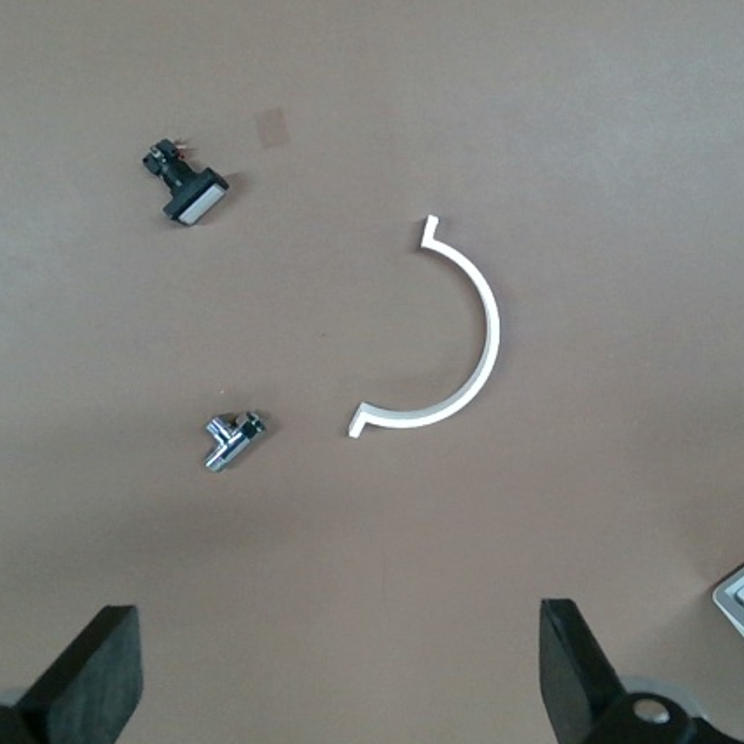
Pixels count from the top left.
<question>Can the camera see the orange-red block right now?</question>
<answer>no</answer>
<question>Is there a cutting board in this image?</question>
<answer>no</answer>
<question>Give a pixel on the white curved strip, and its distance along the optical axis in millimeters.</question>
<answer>(493, 336), 565 mm</answer>
